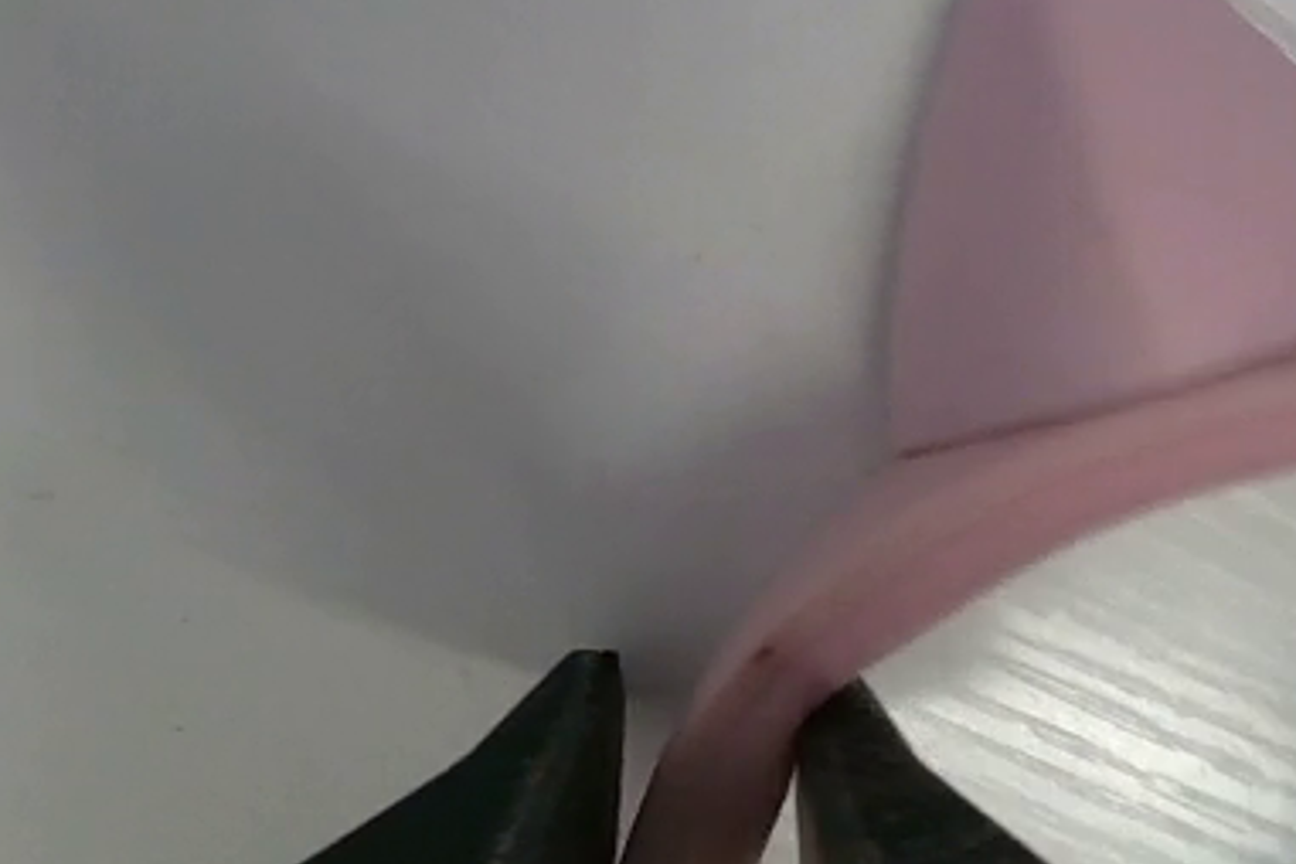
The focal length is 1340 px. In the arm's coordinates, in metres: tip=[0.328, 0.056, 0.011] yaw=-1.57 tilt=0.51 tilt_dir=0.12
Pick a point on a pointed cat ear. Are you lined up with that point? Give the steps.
Pointed cat ear: at (1144, 209)
Going straight down, the gripper lands at: (706, 677)
Gap right in the image ≈ 0.042 m
Gap up in the image ≈ 0.053 m
Image right, in the arm's axes = (cos(yaw), sin(yaw)) = (cos(-1.57), sin(-1.57)) = (0.001, -1.000)
Image up, in the arm's axes = (-sin(yaw), cos(yaw)) = (1.000, 0.001)
Move = gap right · image right + gap up · image up = 0.042 · (0.001, -1.000) + 0.053 · (1.000, 0.001) = (0.053, -0.042) m
New position = tip + move = (0.328, 0.056) + (0.053, -0.042) = (0.381, 0.014) m
Distance to move = √(0.053² + (-0.042)²) = 0.068 m
Lined up (within 0.02 m)? 0.068 ≥ 0.02, so no
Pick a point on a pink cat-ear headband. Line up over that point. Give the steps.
Pink cat-ear headband: at (1175, 290)
Going straight down, the gripper lands at: (706, 677)
Gap right in the image ≈ 0.045 m
Gap up in the image ≈ 0.046 m
Image right, in the arm's axes = (cos(yaw), sin(yaw)) = (cos(-1.57), sin(-1.57)) = (0.001, -1.000)
Image up, in the arm's axes = (-sin(yaw), cos(yaw)) = (1.000, 0.001)
Move = gap right · image right + gap up · image up = 0.045 · (0.001, -1.000) + 0.046 · (1.000, 0.001) = (0.046, -0.045) m
New position = tip + move = (0.328, 0.056) + (0.046, -0.045) = (0.374, 0.011) m
Distance to move = √(0.046² + (-0.045)²) = 0.064 m
Lined up already (within 0.02 m)? 0.064 ≥ 0.02, so no
